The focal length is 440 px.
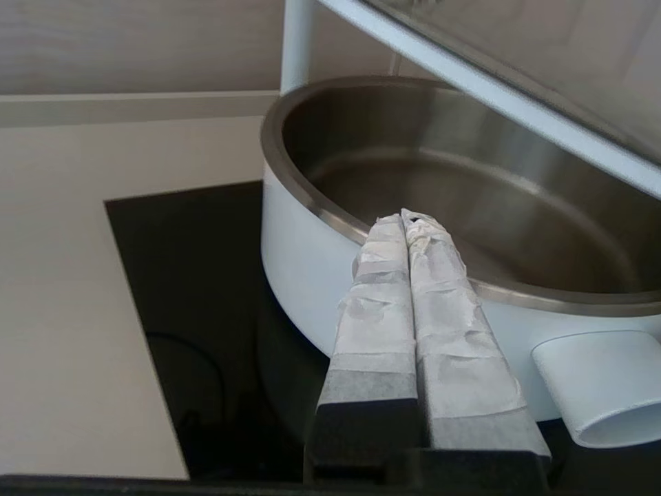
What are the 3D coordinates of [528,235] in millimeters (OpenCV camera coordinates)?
(191, -12, 411)

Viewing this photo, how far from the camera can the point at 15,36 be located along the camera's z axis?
49.9 cm

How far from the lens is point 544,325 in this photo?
0.680 ft

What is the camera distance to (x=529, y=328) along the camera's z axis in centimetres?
20.9

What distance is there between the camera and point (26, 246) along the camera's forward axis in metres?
0.347

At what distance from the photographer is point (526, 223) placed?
16.58 inches

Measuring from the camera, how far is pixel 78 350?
27.5cm

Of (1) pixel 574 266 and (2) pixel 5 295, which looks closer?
(2) pixel 5 295

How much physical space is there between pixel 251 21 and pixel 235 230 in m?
0.349

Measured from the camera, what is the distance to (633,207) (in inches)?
13.98

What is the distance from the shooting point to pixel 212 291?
326mm

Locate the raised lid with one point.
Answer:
[546,130]

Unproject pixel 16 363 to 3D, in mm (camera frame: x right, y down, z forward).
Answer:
(-177, 65, 265)

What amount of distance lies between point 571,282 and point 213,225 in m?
0.310

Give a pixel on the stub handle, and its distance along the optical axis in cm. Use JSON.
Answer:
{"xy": [622, 386], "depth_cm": 17.9}

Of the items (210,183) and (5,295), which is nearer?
(5,295)

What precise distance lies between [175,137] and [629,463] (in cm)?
51.6

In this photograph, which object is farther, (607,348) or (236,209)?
(236,209)

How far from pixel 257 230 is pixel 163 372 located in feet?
0.513
